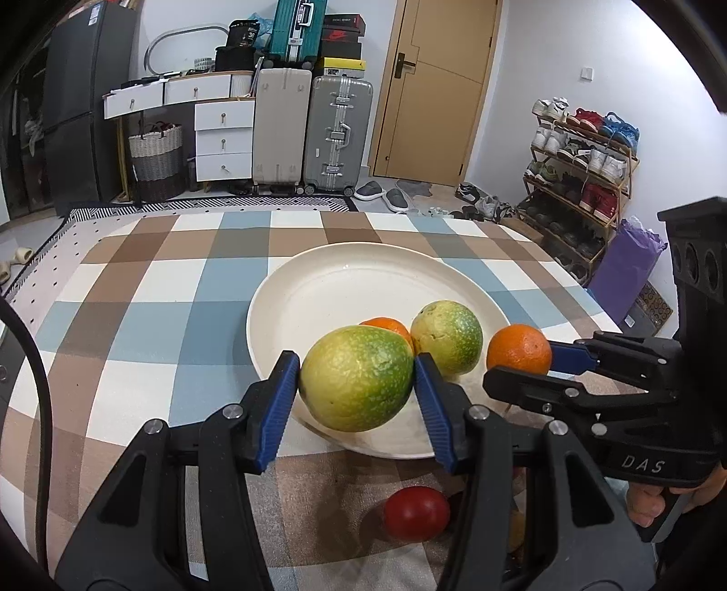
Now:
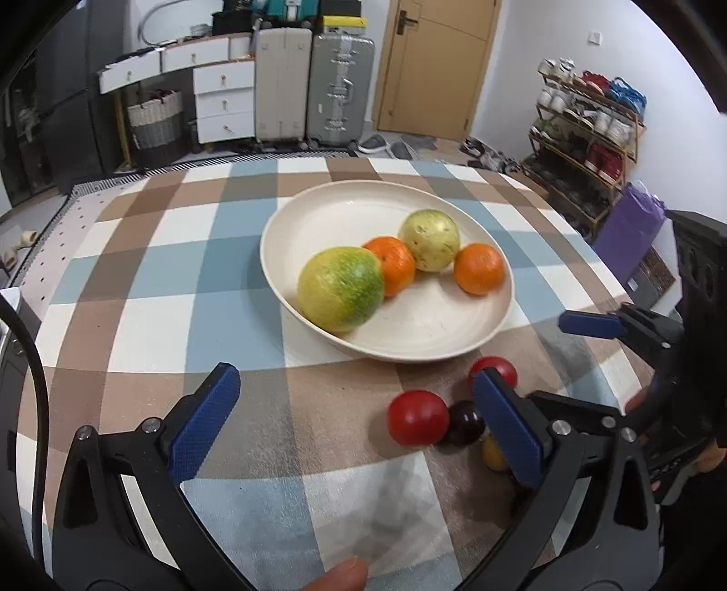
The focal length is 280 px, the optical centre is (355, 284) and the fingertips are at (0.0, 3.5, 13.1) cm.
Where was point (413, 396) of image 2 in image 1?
[413, 493]
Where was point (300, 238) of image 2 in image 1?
[290, 309]
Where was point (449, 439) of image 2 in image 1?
[448, 528]
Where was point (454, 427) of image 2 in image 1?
[454, 518]
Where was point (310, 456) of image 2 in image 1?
[301, 548]
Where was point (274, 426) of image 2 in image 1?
[263, 517]
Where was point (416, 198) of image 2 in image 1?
[415, 261]
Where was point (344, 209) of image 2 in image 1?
[339, 274]
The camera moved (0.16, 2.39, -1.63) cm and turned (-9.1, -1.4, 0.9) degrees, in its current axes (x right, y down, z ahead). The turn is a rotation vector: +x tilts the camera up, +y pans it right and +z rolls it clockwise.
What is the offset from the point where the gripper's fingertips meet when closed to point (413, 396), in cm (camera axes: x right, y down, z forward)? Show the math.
Match in image 1: (413, 493)
Lens distortion: too large to triangulate
Depth ≈ 12.9 cm
Right of the camera ≈ 2.9 cm
Down from the camera ≈ 5.6 cm
From the fingertips = (right, down, depth) - fingertips = (2.9, 5.6, 12.9) - (0.0, 3.5, 13.1) = (2.9, 2.1, -0.2) cm
Would the fingertips close on that exact spot? no
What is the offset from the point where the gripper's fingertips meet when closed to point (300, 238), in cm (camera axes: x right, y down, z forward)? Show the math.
Match in image 1: (290, 309)
Lens distortion: small
Without the rotation = (290, 309) rotated by (9.1, 1.4, -0.9) degrees = (297, 265)
Disparity in y = 265 - 238 = 27 px
Pixels from centre = 265 - 284 = -19 px
Depth = (focal length · move down - pixels from centre · move ahead) / disparity = (280 · 2.39 - (-19) · (-1.63)) / 27 = (669.2 - 30.97) / 27 = 638.23 / 27 = 23.6 cm
Right of the camera ≈ -4.8 cm
Down from the camera ≈ -3.9 cm
From the fingertips = (right, down, depth) - fingertips = (-4.8, -3.9, 23.6) - (0.0, 3.5, 13.1) = (-4.8, -7.4, 10.5) cm
Would the fingertips close on that exact spot? no
